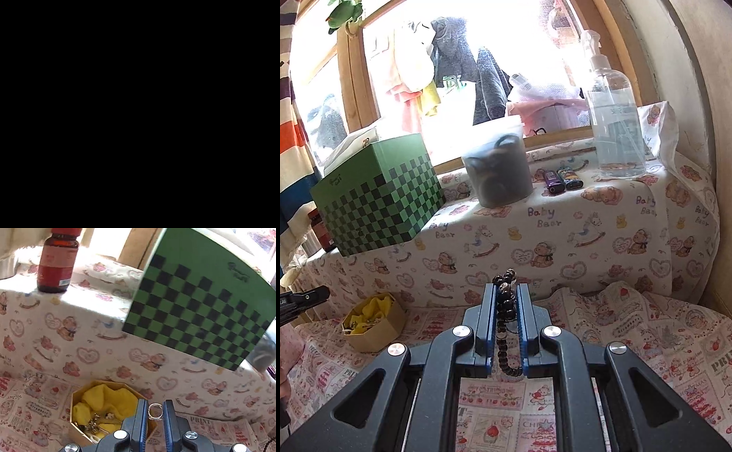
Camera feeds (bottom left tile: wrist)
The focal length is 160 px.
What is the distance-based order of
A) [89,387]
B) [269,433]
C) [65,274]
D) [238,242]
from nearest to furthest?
[238,242], [65,274], [89,387], [269,433]

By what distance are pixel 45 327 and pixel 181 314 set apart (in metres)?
0.186

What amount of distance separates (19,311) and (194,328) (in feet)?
0.809

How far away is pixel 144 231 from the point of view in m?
0.278

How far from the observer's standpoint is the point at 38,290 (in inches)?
7.90

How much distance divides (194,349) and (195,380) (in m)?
0.082

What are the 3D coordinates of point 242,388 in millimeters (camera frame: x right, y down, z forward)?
(205, 90, 255)

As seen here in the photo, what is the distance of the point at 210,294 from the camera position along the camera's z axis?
0.152 meters

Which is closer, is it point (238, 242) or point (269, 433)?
point (238, 242)

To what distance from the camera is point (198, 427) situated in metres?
0.270

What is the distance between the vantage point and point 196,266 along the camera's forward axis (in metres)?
0.138

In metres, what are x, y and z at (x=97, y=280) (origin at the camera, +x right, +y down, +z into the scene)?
(-0.077, -0.113, 0.279)

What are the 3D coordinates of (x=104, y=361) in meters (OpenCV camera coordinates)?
(-0.050, 0.031, 0.234)

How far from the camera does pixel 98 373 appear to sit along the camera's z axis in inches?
9.66

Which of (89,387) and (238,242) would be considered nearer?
(238,242)

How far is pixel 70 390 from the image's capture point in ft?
0.816

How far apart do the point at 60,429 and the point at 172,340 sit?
19.7 centimetres

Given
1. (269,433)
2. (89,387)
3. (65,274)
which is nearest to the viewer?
(65,274)

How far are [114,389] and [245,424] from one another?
32.6 centimetres

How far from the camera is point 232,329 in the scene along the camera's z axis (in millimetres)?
170

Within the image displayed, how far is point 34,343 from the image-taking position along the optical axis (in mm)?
220

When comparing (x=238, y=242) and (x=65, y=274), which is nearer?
(x=238, y=242)

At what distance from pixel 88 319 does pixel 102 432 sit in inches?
5.61
